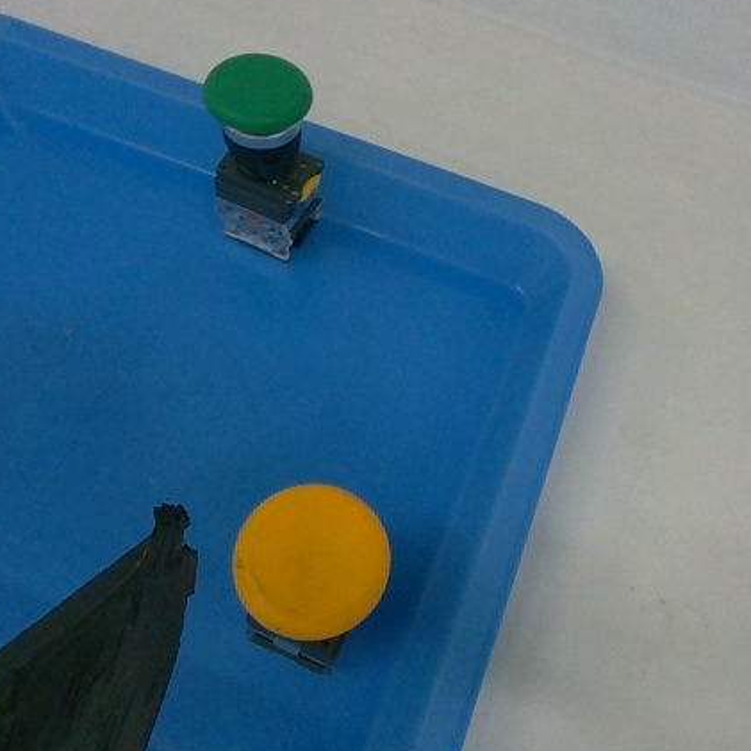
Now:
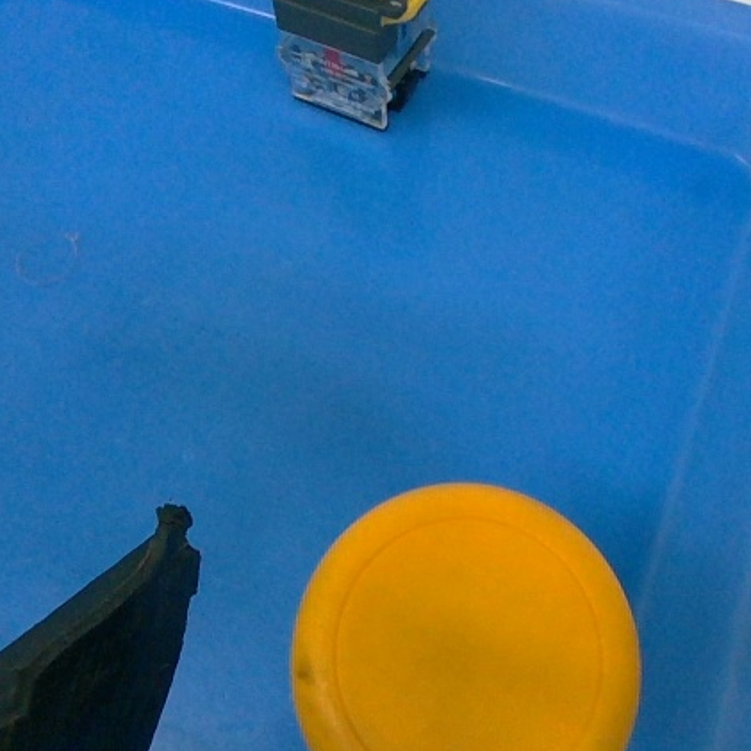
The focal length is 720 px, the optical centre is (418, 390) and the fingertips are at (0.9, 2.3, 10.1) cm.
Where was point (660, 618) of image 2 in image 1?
[441, 574]
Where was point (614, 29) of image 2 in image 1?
[436, 203]
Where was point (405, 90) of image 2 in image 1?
[302, 233]
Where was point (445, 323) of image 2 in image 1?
[322, 390]
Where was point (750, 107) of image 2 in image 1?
[520, 259]
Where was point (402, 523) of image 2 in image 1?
[287, 501]
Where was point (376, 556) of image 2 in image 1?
[274, 515]
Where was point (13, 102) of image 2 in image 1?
[17, 227]
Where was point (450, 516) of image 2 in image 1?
[309, 498]
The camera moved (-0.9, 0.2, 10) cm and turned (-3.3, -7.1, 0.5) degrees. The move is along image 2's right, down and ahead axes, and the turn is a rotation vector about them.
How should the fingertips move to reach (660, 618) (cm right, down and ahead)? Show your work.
In image 1: (441, 574)
Lens distortion: small
Corrected for the turn = (441, 574) rotated by (3.3, 7.1, -0.5) degrees = (532, 532)
Shift in x = 532 - 660 = -128 px
Pixels from centre = 532 - 418 = 114 px
Depth = (focal length * move right - pixels from centre * move ahead) / shift = (720 * (-0.9) - 114 * 10) / (-128) = (-648 - 1140) / (-128) = -1788 / (-128) = 14.0 cm
Right of the camera = (x - centre x) * depth / focal length = (660 - 418) * 14.0 / 720 = 4.7 cm
Down from the camera = (y - centre y) * depth / focal length = (618 - 390) * 14.0 / 720 = 4.4 cm
From the fingertips = (right, down, depth) - fingertips = (4.7, 4.4, 14.0) - (0.9, 2.3, 10.1) = (3.8, 2.1, 3.9) cm
Between the fingers? no
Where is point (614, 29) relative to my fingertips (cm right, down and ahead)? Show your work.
In image 1: (436, 203)
Lens distortion: small
Corrected for the turn = (436, 203) rotated by (3.3, 7.1, -0.5) degrees = (525, 155)
Shift in y = 155 - 29 = 126 px
Pixels from centre = 155 - 390 = -235 px
Depth = (focal length * move down - pixels from centre * move ahead) / shift = (720 * 0.2 - (-235) * 10) / 126 = (144 - (-2350)) / 126 = 2494 / 126 = 19.8 cm
Right of the camera: about 5.5 cm
Down from the camera: about -10.1 cm
From the fingertips = (right, down, depth) - fingertips = (5.5, -10.1, 19.8) - (0.9, 2.3, 10.1) = (4.6, -12.4, 9.7) cm
Between the fingers? no
